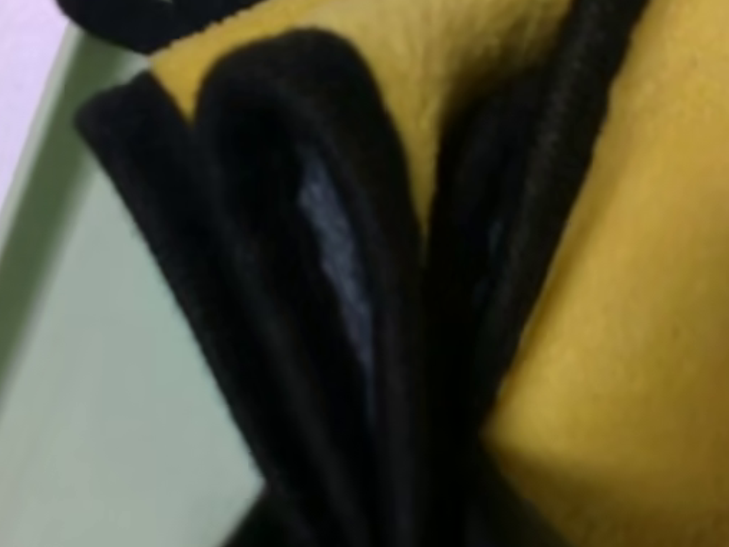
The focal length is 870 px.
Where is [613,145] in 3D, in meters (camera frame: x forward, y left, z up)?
(0.116, -0.033, 0.017)

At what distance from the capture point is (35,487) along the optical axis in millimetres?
195

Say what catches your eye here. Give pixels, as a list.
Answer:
- towel (313, 277)

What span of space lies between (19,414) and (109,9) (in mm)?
89

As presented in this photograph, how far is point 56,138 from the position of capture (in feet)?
0.581

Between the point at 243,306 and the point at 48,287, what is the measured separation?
0.102m

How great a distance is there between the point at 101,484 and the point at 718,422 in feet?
0.433

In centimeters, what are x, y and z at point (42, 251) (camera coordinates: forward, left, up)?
(18.3, 6.8, 0.5)

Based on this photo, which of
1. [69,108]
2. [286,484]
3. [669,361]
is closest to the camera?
[286,484]

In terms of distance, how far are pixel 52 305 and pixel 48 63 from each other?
0.163ft

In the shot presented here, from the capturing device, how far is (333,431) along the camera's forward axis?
97 mm

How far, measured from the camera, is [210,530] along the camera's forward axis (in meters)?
0.189

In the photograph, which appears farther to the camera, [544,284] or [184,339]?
[184,339]

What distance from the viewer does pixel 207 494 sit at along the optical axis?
0.614ft

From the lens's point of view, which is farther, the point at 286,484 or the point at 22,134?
the point at 22,134

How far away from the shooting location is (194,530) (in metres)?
0.189

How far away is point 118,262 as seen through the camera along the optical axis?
0.180 metres

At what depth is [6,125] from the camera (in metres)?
0.180
